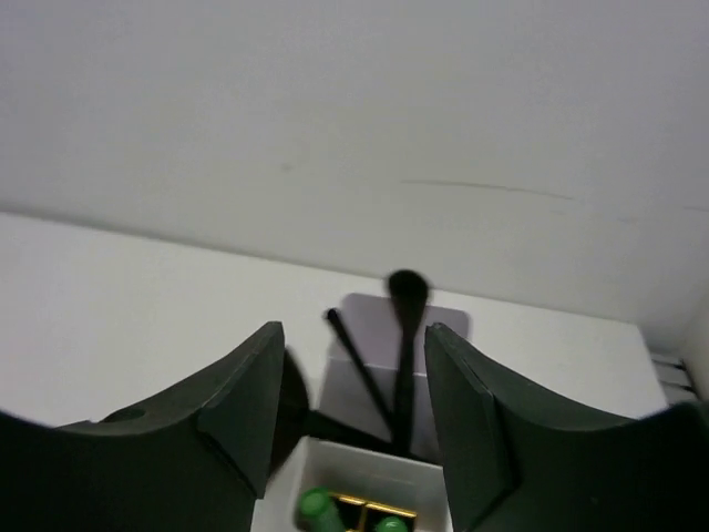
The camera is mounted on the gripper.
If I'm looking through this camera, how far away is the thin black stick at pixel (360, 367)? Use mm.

About 293 millimetres from the camera.

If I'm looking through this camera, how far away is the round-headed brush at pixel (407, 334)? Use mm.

About 266 millimetres from the camera.

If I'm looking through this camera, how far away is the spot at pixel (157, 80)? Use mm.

About 471 millimetres from the camera.

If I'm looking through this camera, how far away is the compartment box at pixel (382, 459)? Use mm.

About 269 millimetres from the camera.

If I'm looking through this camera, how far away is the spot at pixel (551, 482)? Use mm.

About 56 millimetres from the camera.

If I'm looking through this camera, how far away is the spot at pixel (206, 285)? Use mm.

About 527 millimetres from the camera.

